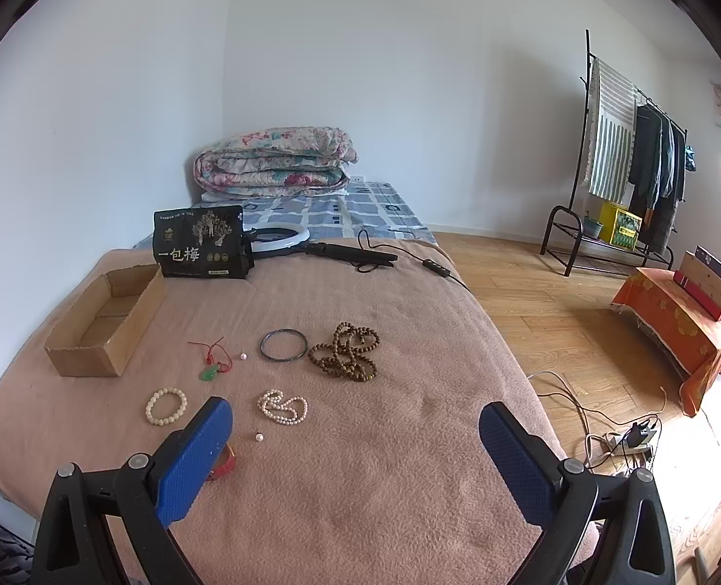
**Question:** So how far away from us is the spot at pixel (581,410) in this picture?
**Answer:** 27.0 in

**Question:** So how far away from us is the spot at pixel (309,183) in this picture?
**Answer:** 50.4 in

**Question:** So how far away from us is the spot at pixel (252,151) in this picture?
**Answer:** 45.3 in

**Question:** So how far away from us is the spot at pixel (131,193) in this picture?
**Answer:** 30.2 in

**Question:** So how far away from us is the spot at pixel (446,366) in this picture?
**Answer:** 15.9 in

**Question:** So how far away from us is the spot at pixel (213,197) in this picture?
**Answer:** 48.5 in

